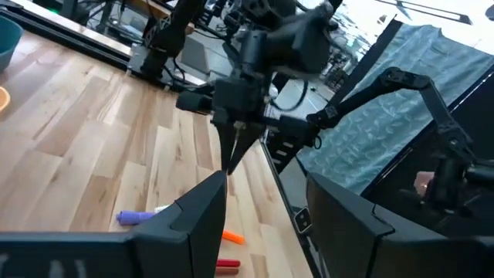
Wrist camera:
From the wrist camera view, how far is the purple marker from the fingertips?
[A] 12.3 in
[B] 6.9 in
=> [A]
